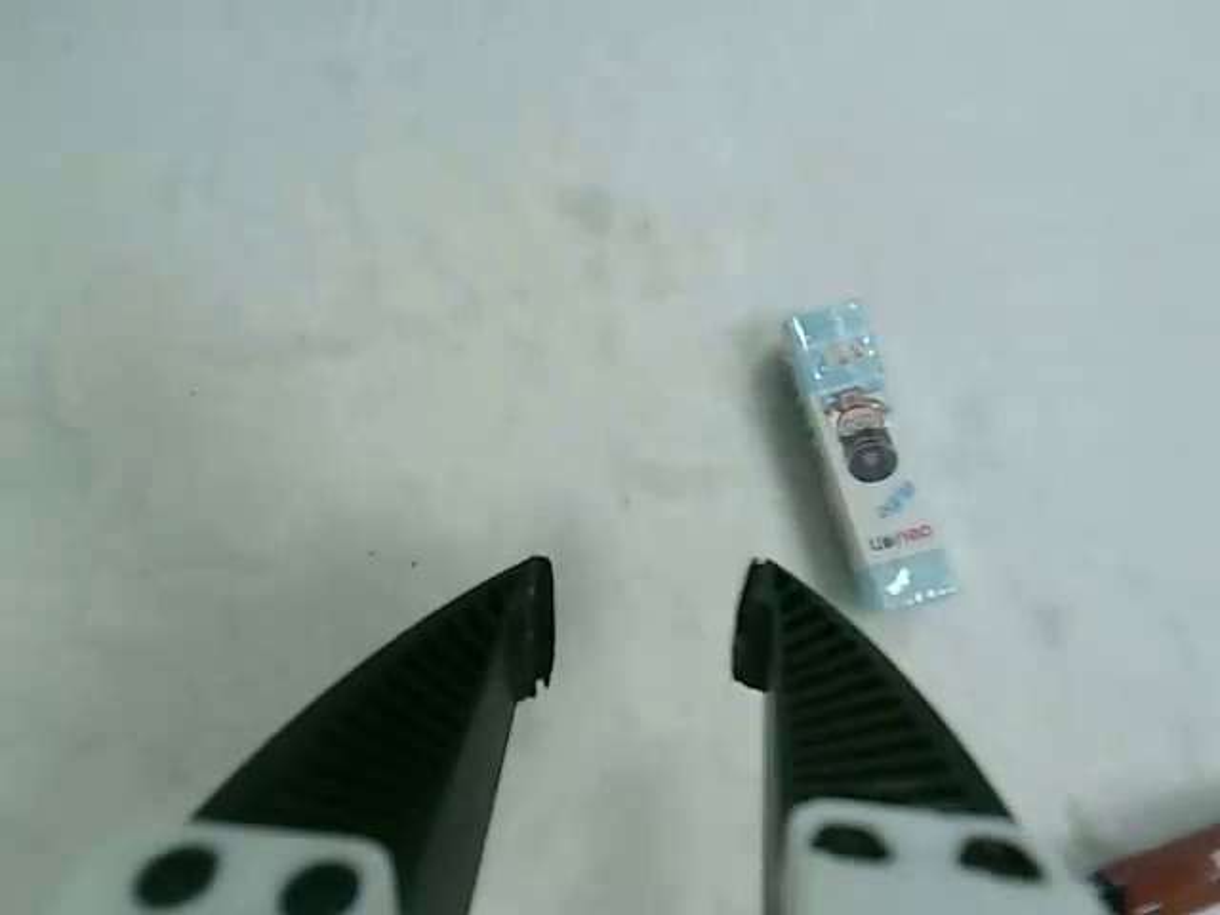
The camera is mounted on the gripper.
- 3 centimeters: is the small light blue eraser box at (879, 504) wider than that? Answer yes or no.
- no
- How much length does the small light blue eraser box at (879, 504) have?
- about 5.9 centimeters
